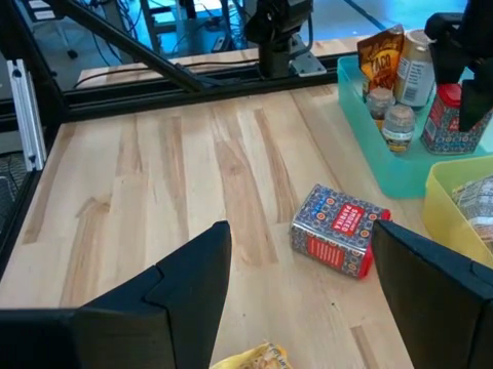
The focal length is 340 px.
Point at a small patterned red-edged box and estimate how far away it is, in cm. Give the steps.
Position in the image: (335, 218)
Edge pixels: (323, 262), (350, 196)
Apparent size = √((350 − 323)² + (262 − 196)²) = 71 px
Real size ≈ 7.2 cm
Distance = focal length × real size ÷ apparent size = 340 × 7.2 ÷ 71 = 34.5 cm
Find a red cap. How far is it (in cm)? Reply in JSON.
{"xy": [449, 91], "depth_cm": 41.2}
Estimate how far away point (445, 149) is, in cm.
44.2
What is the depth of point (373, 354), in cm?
27.6
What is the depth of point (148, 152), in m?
0.471
